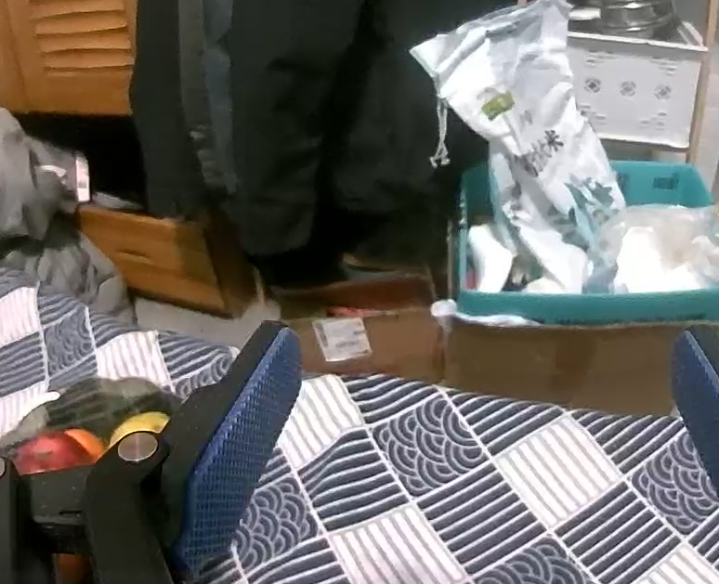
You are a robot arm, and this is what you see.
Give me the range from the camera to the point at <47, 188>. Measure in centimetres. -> approx. 92.8 cm
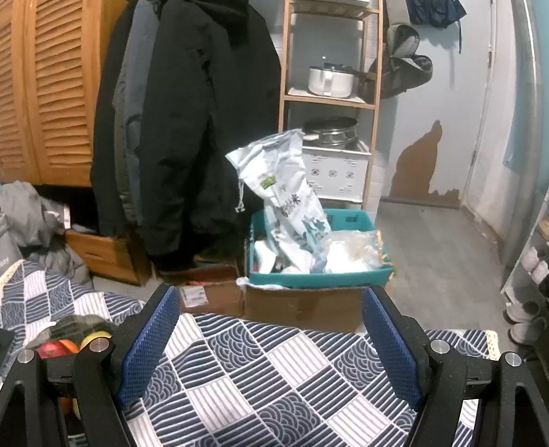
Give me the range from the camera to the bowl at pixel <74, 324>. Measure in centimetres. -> approx. 41.9 cm
